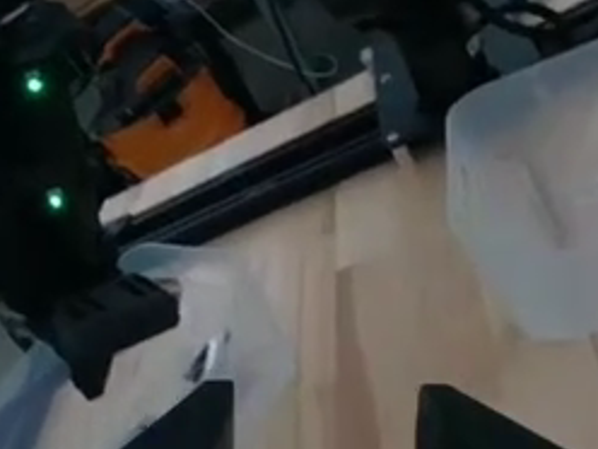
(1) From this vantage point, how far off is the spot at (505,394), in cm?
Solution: 37.5 centimeters
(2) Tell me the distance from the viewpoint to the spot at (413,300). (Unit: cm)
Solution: 46.6 centimeters
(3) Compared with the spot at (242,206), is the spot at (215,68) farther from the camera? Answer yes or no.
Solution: yes
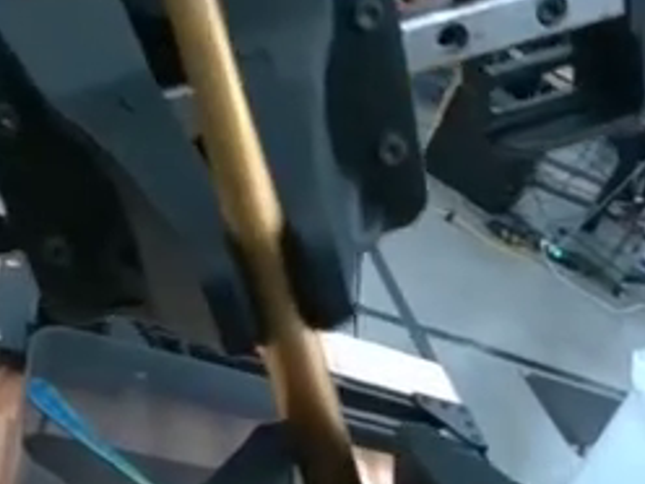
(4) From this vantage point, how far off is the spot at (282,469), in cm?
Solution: 8.6 centimeters
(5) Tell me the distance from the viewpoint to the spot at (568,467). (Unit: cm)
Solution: 283.2 centimeters
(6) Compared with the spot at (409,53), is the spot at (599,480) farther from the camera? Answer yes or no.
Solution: yes
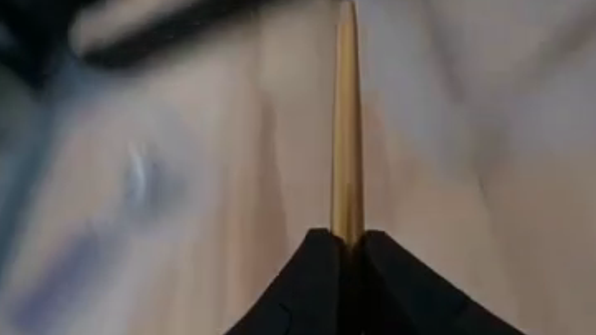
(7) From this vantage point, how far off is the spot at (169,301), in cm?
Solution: 32.7 centimeters
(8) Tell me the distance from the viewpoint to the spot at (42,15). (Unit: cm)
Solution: 252.2 centimeters
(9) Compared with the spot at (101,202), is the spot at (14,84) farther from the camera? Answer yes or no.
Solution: yes
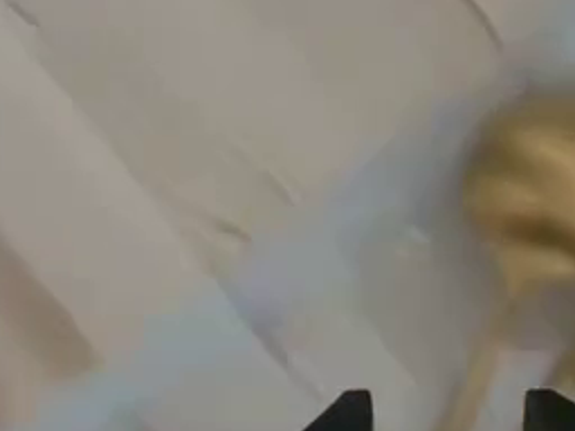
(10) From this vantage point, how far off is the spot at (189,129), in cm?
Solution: 19.2 centimeters
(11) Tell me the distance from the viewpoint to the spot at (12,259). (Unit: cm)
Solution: 21.4 centimeters
